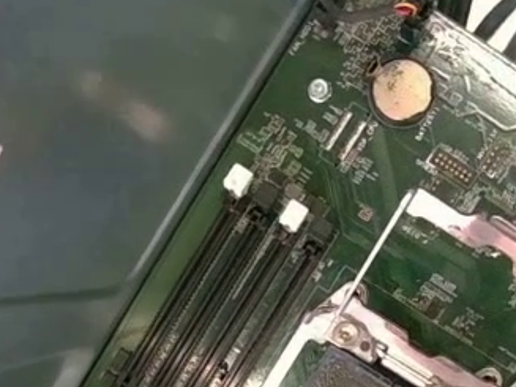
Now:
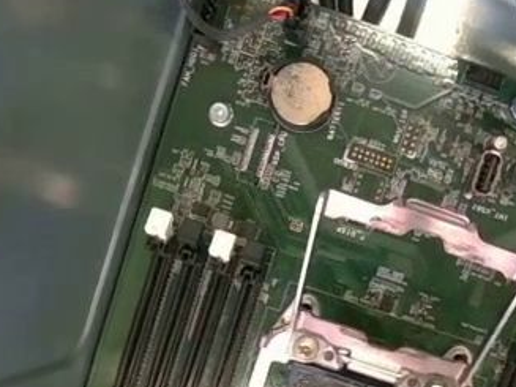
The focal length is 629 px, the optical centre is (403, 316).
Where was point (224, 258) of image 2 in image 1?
[292, 228]
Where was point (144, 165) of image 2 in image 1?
[235, 120]
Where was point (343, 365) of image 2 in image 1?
[376, 359]
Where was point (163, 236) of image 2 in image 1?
[238, 192]
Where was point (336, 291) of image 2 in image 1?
[387, 286]
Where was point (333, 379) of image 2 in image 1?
[364, 370]
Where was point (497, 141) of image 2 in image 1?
out of view
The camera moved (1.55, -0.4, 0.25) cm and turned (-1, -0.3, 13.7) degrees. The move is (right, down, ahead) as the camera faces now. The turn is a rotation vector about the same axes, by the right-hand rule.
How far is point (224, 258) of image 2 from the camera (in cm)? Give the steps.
In image 1: (292, 228)
Lens distortion: small
With the camera's turn undone = (292, 228) rotated by (1, 0.3, -13.7) degrees = (276, 245)
Shift in x = 276 − 224 = 52 px
Pixels from centre = 276 − 403 = -127 px
Depth = (focal length × move right − pixels from centre × move ahead) ÷ shift = (629 × 1.55 − (-127) × 0.25) ÷ 52 = (974.95 − (-31.75)) ÷ 52 = 1006.7 ÷ 52 = 19.4 cm
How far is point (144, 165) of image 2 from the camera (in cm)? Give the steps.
In image 1: (235, 120)
Lens distortion: small
With the camera's turn undone = (235, 120) rotated by (1, 0.3, -13.7) degrees = (195, 154)
Shift in x = 195 − 144 = 51 px
Pixels from centre = 195 − 403 = -208 px
Depth = (focal length × move right − pixels from centre × move ahead) ÷ shift = (629 × 1.55 − (-208) × 0.25) ÷ 51 = (974.95 − (-52)) ÷ 51 = 1026.95 ÷ 51 = 20.1 cm
